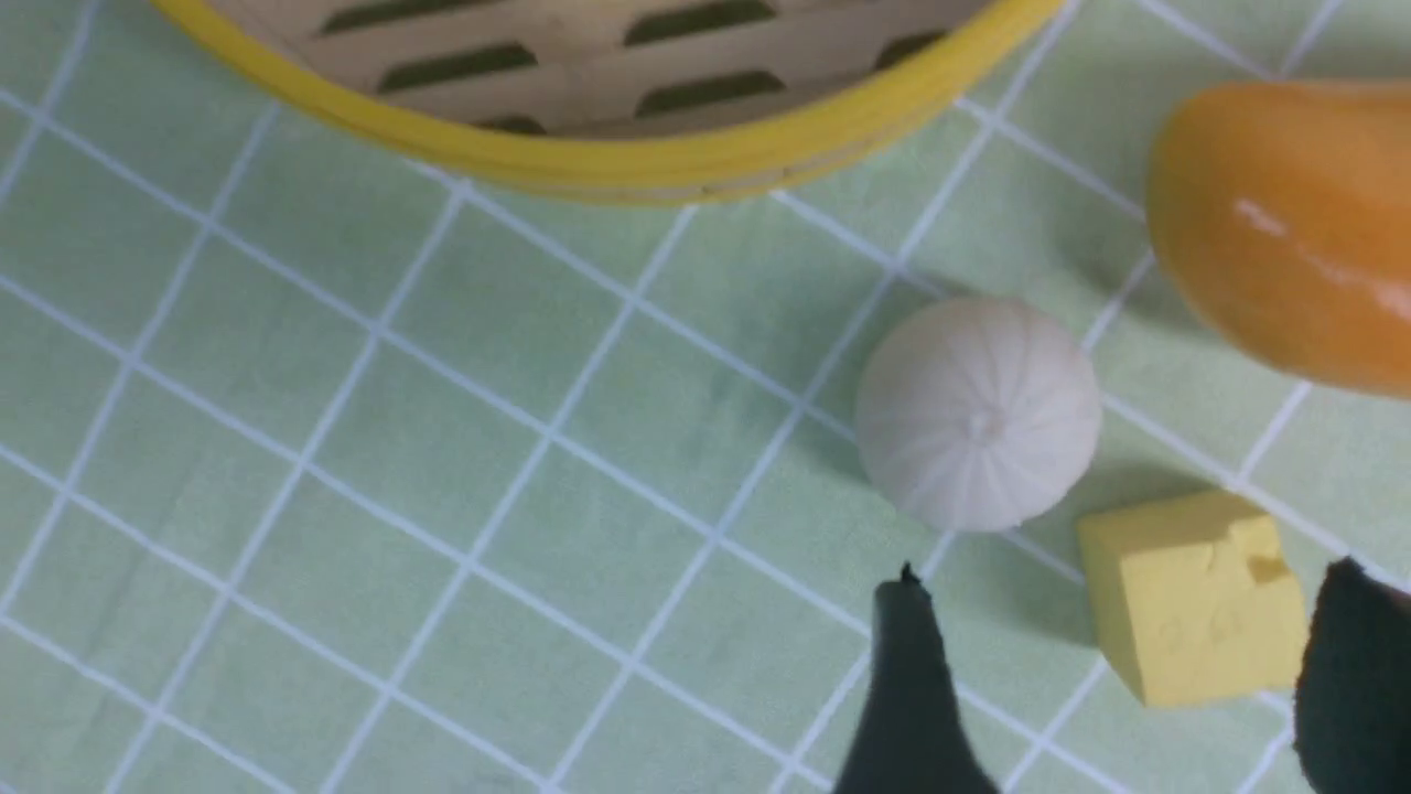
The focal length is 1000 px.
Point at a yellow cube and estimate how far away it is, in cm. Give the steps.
Location: (1195, 594)
Endpoints: (1177, 496), (1217, 701)
Size in the image = √((1217 − 1177)² + (701 − 496)²) = 209 px
True size ≈ 4.6 cm
Distance = focal length × true size / size in the image = 1000 × 4.6 / 209 = 22.0 cm
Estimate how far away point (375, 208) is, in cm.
23.7
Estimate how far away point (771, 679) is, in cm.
24.8
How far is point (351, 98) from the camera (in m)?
0.17
